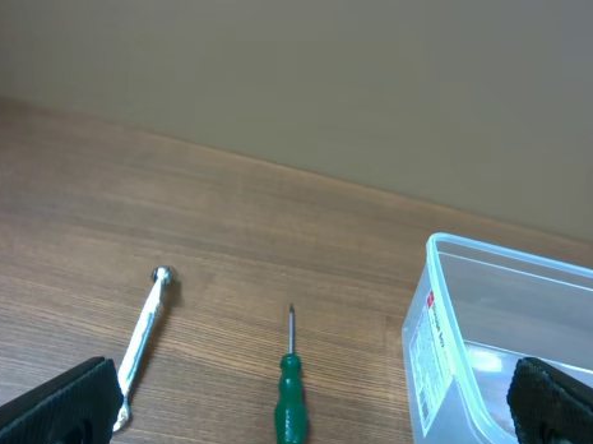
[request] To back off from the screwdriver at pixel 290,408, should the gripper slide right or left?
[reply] right
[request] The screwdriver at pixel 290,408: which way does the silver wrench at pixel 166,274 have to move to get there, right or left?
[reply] right
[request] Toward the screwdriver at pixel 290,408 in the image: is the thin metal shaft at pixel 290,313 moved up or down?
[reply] down
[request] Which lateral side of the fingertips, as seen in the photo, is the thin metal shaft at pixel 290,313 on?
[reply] left
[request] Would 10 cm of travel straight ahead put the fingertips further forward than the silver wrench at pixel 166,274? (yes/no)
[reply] no
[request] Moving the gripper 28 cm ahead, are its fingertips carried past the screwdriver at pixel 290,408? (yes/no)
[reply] yes
